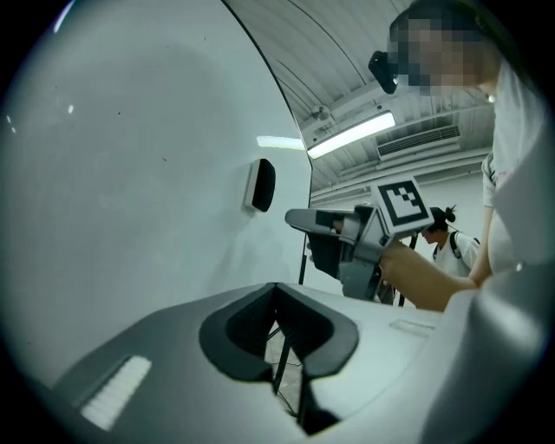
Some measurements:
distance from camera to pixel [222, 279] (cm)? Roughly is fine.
21cm

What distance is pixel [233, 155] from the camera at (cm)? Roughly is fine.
22cm

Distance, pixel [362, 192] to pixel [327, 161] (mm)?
855mm

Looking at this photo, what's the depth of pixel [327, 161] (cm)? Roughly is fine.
201cm

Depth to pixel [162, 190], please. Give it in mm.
123mm

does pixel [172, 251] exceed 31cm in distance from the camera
No

